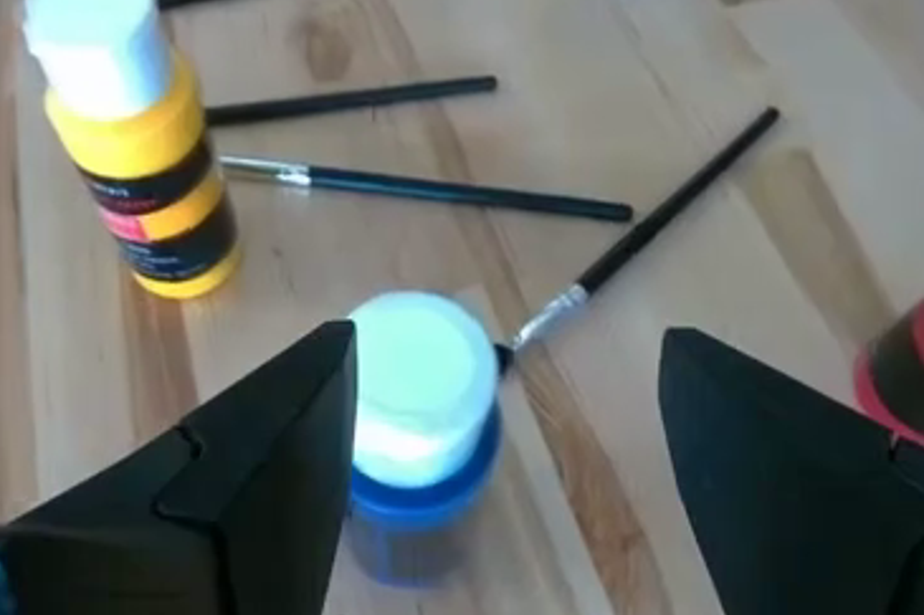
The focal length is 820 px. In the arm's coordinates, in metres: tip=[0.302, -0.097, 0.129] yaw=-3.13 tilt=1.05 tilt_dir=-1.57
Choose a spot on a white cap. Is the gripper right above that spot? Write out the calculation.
White cap: pixel (418, 434)
Spot straight below the gripper: (493, 500)
Gap right in the picture ≈ -0.013 m
Gap up in the picture ≈ 0.000 m
Picture right, in the arm's axes = (cos(yaw), sin(yaw)) = (cos(-3.13), sin(-3.13)) = (-1.000, -0.012)
Picture up, in the arm's axes = (-sin(yaw), cos(yaw)) = (0.012, -1.000)
Move = gap right × picture right + gap up × picture up = -0.013 × (-1.000, -0.012) + 0.000 × (0.012, -1.000) = (0.013, 0.000) m
Target = tip + move = (0.302, -0.097) + (0.013, 0.000) = (0.315, -0.097) m
Distance to move = √(0.013² + 0.000²) = 0.013 m
Lined up (within 0.02 m)? 0.013 < 0.02, so yes
